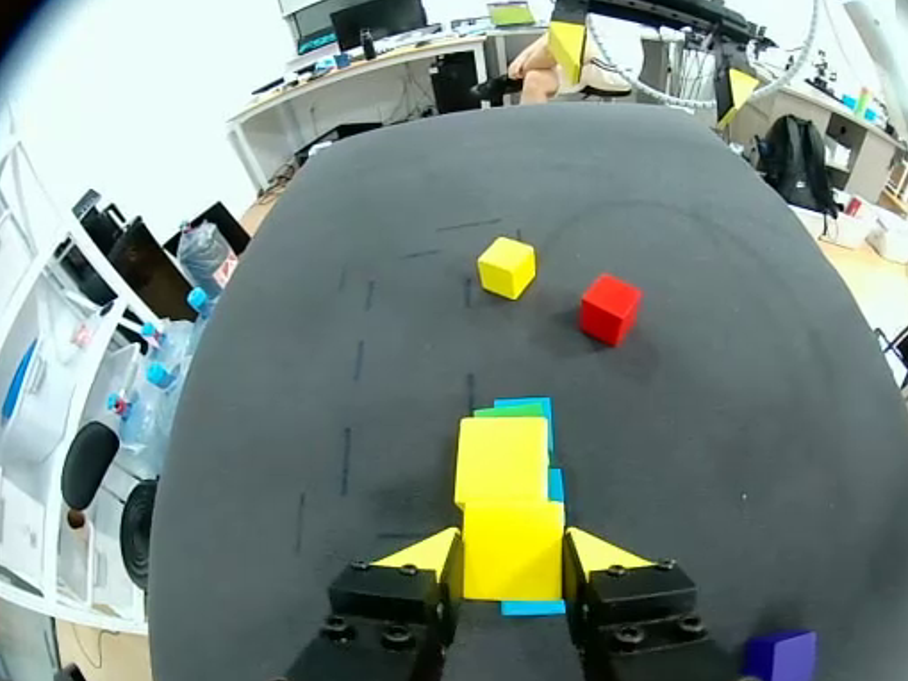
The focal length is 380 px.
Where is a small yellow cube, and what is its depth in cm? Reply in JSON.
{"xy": [503, 453], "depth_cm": 12.4}
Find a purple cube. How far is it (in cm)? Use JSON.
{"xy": [782, 658], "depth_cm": 11.5}
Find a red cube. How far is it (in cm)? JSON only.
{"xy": [610, 303], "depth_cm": 22.8}
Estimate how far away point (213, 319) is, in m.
0.313
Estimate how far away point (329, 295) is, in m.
0.302
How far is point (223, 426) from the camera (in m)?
0.244
